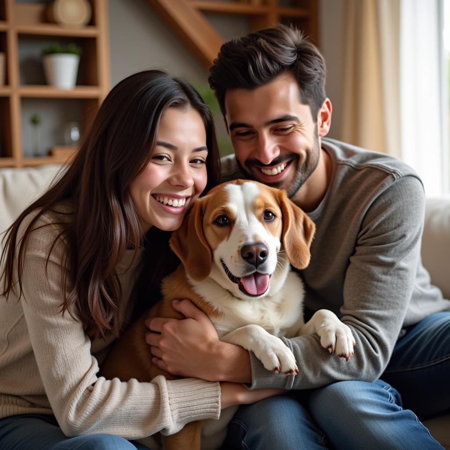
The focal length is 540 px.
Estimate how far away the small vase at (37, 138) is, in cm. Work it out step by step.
Opposite edges: (36, 125), (37, 156)
True span ~ 26.1 cm
Span in pixels = sqrt((37 - 36)**2 + (156 - 125)**2) = 31 px
Depth = focal length * true span / span in pixels = 540 * 26.1 / 31 = 454.6 cm
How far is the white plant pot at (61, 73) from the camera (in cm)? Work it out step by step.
Opposite edges: (43, 64), (79, 64)
True span ~ 28.0 cm
Span in pixels = 79 - 43 = 36 px
Depth = focal length * true span / span in pixels = 540 * 28.0 / 36 = 420.0 cm
